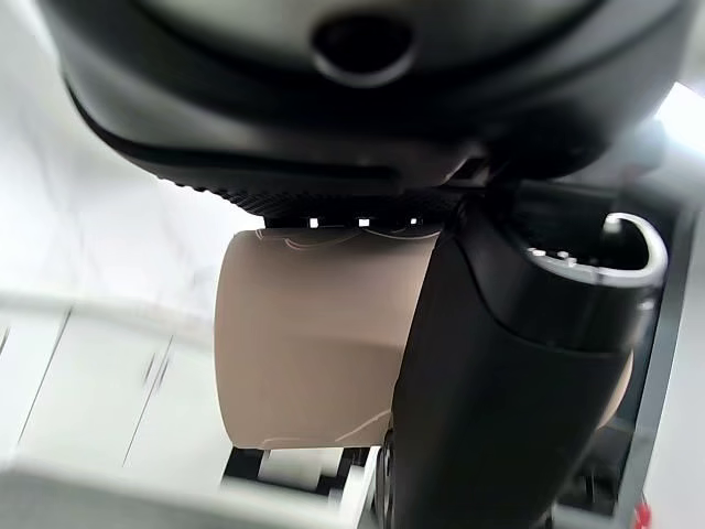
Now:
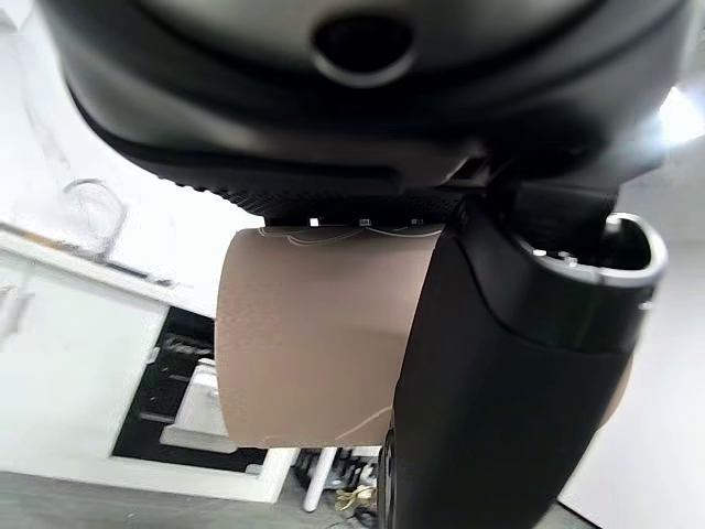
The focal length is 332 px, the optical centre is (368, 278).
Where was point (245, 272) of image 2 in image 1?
moved
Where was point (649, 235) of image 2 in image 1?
on the gripper
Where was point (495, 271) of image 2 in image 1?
on the gripper
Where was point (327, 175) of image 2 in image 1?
on the gripper
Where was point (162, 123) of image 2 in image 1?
on the gripper
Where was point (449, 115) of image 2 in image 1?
on the gripper
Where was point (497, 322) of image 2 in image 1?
on the gripper
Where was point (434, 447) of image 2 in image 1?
on the gripper
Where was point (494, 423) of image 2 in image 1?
on the gripper
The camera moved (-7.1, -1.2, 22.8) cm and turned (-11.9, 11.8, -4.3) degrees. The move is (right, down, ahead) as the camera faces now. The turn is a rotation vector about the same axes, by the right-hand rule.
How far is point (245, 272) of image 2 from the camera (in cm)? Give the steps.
Match in image 1: it moved, so can't triangulate
Depth ≈ 9.2 cm
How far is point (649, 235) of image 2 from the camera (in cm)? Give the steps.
Match in image 1: it moves with the camera, so can't triangulate
Depth ≈ 5.6 cm
